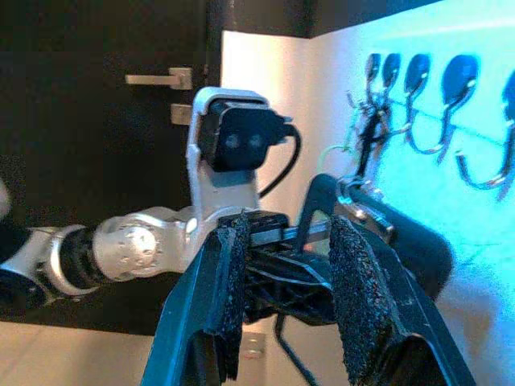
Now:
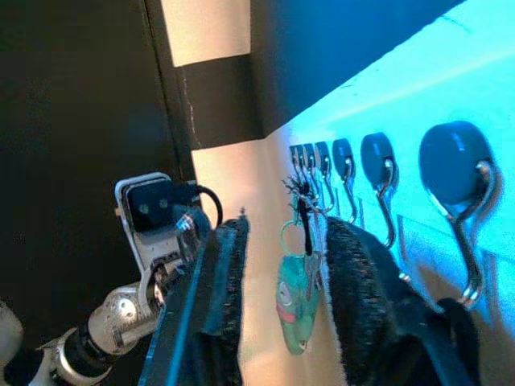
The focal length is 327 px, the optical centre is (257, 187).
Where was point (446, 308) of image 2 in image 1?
on the gripper
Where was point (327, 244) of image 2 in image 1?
on the gripper
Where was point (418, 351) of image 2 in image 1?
on the gripper
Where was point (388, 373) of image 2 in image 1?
on the gripper
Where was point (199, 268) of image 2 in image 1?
on the gripper
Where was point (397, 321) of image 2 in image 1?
on the gripper
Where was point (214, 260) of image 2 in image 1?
on the gripper
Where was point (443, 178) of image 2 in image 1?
moved
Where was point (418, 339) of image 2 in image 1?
on the gripper
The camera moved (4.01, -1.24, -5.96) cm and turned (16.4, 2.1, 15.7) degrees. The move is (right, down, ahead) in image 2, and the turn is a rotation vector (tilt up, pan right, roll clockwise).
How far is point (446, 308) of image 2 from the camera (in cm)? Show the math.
Same point in image 1: it moves with the camera, so can't triangulate
Depth ≈ 8.3 cm
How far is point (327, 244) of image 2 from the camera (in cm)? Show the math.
Same point in image 1: it moves with the camera, so can't triangulate
Depth ≈ 10.8 cm
